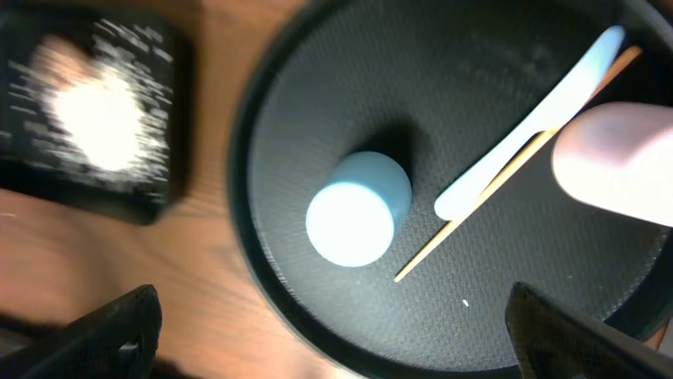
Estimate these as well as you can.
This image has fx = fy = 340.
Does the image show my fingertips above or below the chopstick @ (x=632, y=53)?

below

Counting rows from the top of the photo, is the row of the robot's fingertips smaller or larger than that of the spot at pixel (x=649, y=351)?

smaller

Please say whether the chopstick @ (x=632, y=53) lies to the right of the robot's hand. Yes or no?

yes

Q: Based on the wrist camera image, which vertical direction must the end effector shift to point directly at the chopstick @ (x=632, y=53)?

up

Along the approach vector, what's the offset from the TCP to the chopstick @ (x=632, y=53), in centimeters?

roughly 17.2 cm

